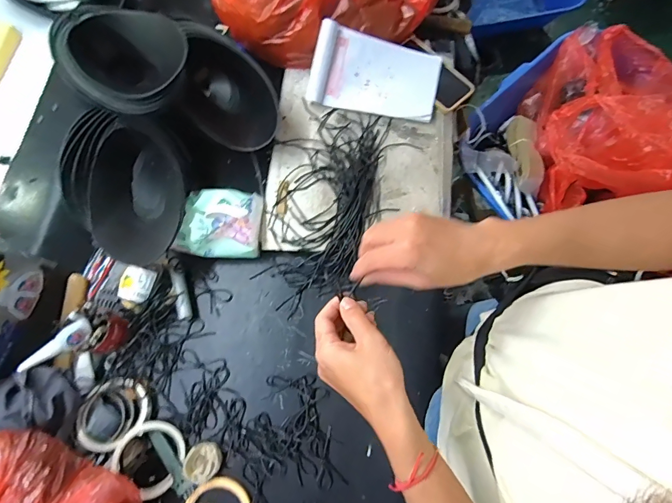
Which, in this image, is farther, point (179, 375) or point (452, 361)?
point (179, 375)

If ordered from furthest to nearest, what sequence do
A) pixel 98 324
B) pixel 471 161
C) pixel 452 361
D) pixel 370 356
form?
pixel 471 161 → pixel 98 324 → pixel 452 361 → pixel 370 356

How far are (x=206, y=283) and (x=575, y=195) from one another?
0.727m

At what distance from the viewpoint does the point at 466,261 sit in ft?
1.076

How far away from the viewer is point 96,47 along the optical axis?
24.64 inches

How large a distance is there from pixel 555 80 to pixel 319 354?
2.784 feet

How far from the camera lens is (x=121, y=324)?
1.878 ft

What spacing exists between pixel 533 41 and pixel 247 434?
63.60 inches

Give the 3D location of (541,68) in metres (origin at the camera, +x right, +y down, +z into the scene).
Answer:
(0.454, -0.406, 0.829)

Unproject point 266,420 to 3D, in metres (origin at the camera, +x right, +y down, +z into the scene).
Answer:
(-0.103, 0.250, 0.572)

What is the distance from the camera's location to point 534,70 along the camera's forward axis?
82.8cm

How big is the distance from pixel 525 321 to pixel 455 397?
0.116 metres

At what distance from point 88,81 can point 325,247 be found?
0.409 m

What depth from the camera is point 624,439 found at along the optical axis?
195 millimetres

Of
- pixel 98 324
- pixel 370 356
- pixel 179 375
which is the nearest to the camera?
pixel 370 356

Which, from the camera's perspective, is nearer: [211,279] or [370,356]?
[370,356]

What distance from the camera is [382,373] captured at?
312 mm

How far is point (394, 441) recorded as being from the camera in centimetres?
30.3

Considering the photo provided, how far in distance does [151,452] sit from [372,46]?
2.424 ft

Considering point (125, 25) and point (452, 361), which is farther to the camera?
point (125, 25)

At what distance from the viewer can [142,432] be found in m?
0.547

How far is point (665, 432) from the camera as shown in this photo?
0.586ft

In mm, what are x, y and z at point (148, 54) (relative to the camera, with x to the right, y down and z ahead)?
(-289, -306, 581)
